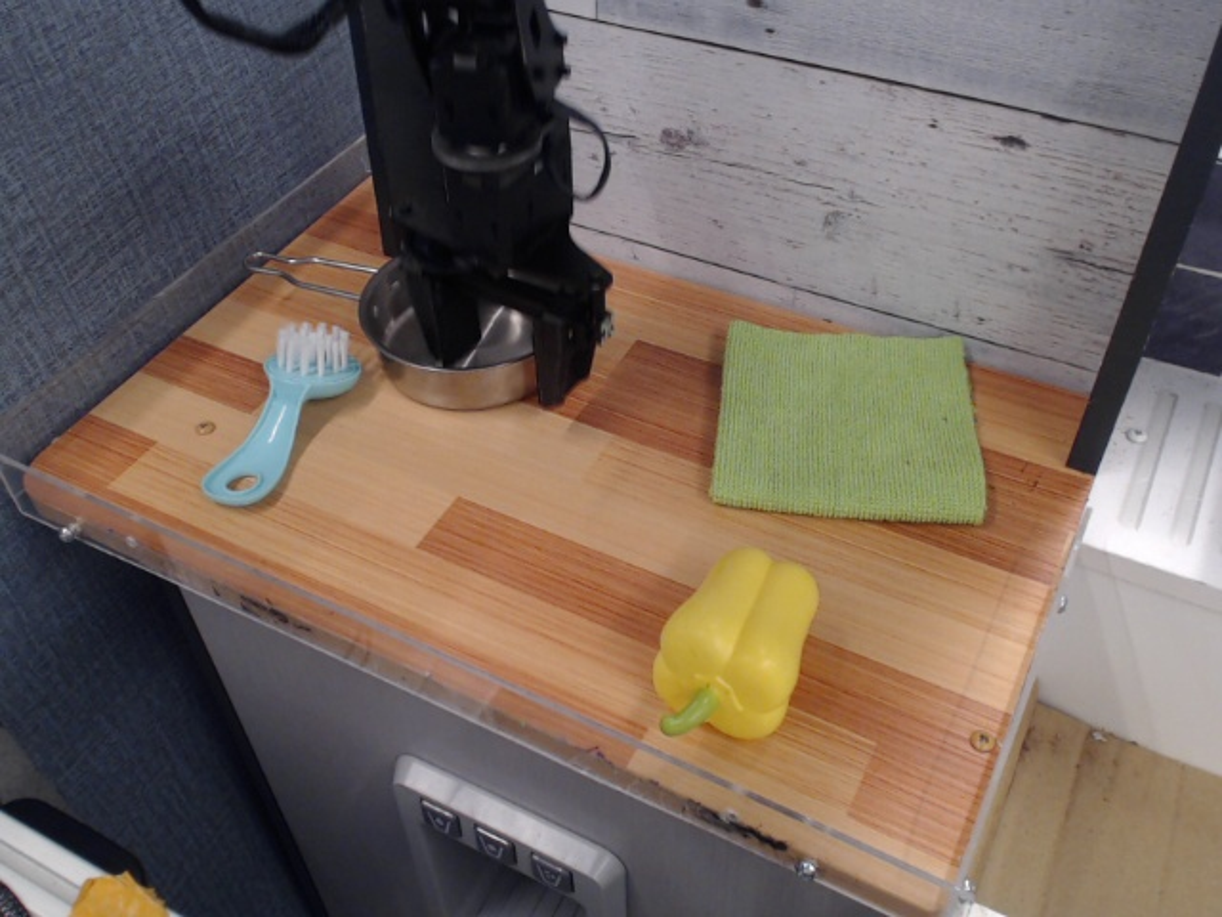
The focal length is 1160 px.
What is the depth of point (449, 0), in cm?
36.6
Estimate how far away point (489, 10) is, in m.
0.373
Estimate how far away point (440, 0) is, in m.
0.368
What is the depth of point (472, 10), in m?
0.377
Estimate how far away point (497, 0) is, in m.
0.369
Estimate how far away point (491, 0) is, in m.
0.364
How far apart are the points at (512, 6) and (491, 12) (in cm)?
1.0
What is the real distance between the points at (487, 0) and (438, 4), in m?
0.023
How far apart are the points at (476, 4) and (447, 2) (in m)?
0.010
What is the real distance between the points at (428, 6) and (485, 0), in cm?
3.1
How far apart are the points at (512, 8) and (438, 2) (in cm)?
2.5
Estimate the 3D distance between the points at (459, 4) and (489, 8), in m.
0.010
